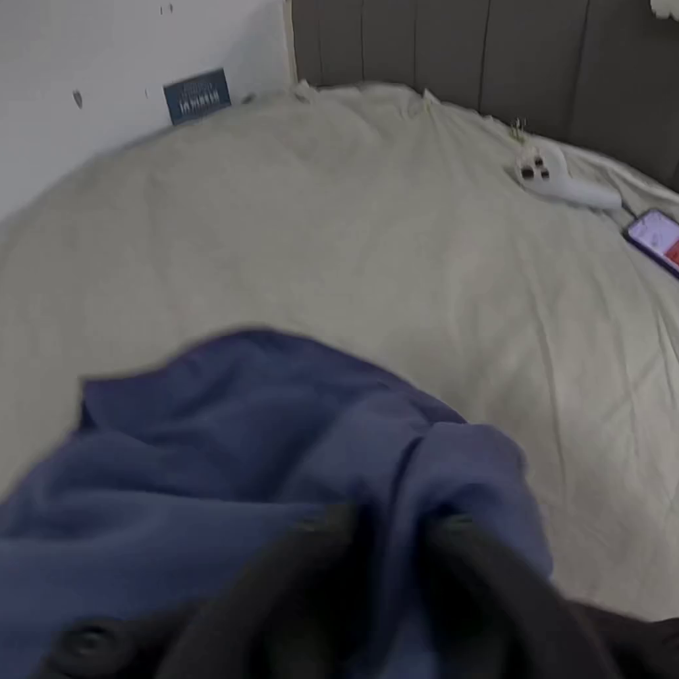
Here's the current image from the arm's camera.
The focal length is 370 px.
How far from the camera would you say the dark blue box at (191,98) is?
77.5 centimeters
